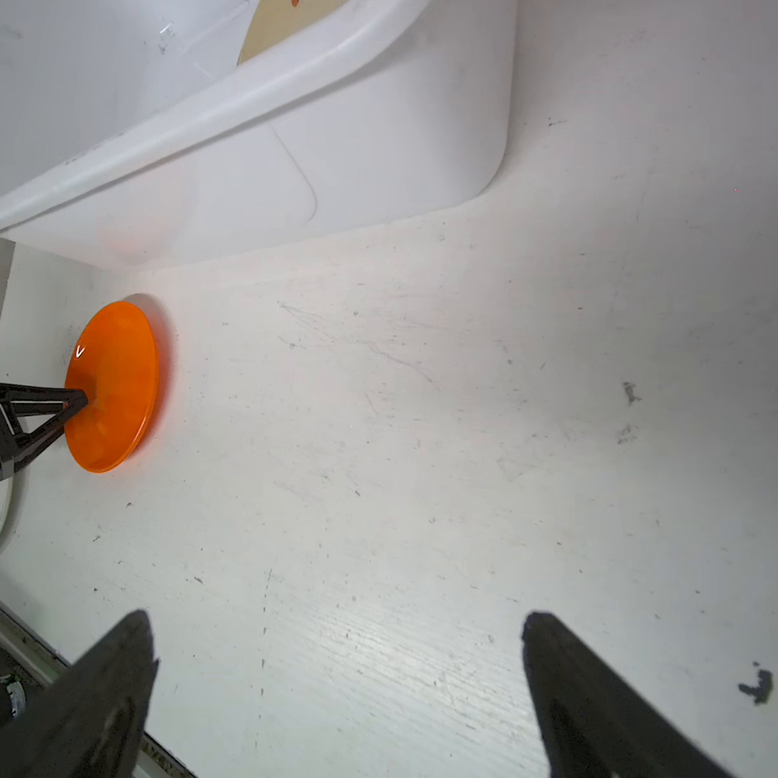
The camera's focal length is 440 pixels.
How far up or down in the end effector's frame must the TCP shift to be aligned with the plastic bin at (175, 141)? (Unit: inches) Move 4 in up.
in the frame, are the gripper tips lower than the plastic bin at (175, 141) Yes.
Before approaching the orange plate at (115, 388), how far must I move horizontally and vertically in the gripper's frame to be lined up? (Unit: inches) Shift 8 in left and 4 in down.
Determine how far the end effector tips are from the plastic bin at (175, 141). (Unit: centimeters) The plastic bin at (175, 141) is 17 cm away.
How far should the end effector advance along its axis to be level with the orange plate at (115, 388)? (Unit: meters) Around 0.32 m to go.
